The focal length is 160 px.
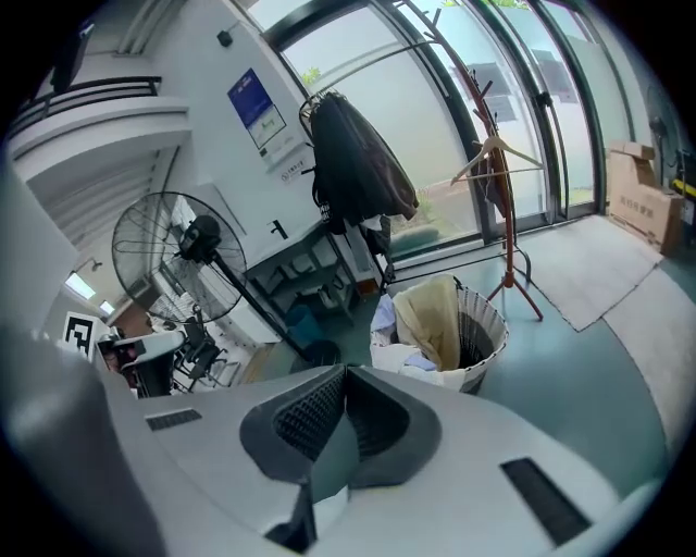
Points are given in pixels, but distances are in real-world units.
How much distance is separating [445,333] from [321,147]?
104.4cm

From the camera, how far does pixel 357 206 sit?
0.758 metres

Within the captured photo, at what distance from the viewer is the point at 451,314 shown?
57.8 cm

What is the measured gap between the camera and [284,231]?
1.275 m

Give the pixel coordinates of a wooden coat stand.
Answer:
(502, 174)

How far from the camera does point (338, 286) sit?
1.234m

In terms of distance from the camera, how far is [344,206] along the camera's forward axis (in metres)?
0.777

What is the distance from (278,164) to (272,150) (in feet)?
0.382

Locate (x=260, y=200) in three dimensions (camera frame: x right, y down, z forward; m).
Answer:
(-0.748, -0.725, 1.225)

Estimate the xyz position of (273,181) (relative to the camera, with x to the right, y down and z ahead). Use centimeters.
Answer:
(-58.2, -81.7, 110.1)

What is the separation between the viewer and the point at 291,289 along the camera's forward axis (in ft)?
4.163

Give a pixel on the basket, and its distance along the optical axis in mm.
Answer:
(483, 326), 485 mm

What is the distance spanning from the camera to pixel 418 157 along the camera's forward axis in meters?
1.044

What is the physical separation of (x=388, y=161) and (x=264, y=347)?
7.037ft

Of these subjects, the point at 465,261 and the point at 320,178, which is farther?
the point at 465,261

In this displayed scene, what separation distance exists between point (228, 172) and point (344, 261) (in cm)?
133.0

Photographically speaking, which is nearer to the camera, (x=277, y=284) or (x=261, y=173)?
(x=261, y=173)

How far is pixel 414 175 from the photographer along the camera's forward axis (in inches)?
45.14

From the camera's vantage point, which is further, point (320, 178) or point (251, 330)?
point (251, 330)
